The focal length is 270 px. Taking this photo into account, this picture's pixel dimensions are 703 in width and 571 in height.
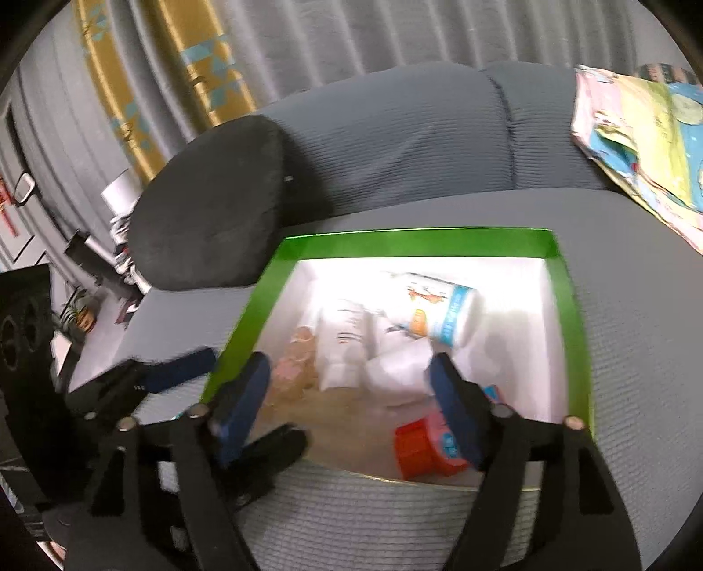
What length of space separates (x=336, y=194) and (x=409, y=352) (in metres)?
0.345

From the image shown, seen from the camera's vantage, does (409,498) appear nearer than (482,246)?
Yes

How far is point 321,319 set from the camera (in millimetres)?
242

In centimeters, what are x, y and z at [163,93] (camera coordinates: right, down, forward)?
(-65.2, -66.8, 56.5)

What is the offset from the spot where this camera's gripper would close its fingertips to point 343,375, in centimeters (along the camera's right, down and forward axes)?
(-0.9, 3.2, 7.1)

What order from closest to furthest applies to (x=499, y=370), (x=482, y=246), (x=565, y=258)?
1. (x=499, y=370)
2. (x=482, y=246)
3. (x=565, y=258)

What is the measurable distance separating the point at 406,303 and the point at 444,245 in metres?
0.069

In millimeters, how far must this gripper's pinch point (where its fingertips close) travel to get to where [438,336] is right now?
93

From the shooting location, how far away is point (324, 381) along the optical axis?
0.661ft

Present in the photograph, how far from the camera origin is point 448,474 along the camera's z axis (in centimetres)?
14.2

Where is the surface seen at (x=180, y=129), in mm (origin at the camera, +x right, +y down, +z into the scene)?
(-619, -564, 694)

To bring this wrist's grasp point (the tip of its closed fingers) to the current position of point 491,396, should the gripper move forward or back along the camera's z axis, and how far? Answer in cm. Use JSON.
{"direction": "forward", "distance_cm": 2.2}

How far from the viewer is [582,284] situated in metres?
0.218

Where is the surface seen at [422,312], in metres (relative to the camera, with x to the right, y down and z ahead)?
(0.053, 0.020, 0.204)

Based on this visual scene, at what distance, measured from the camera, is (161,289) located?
42.0 centimetres

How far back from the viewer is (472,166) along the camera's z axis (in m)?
0.387

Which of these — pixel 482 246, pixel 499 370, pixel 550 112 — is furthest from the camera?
pixel 550 112

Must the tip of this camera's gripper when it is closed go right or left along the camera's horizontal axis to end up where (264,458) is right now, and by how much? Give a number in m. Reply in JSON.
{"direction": "left", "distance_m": 0.032}

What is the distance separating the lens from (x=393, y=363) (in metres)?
0.187

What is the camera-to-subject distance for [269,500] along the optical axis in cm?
17.0

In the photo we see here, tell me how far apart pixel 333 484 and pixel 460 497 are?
0.323ft

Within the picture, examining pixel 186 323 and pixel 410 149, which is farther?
pixel 410 149

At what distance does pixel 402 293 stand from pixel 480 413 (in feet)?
0.492

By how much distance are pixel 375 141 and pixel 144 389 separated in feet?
1.439

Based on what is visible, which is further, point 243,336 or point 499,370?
point 243,336

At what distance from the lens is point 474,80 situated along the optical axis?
0.329 metres

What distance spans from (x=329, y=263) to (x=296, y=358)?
111 millimetres
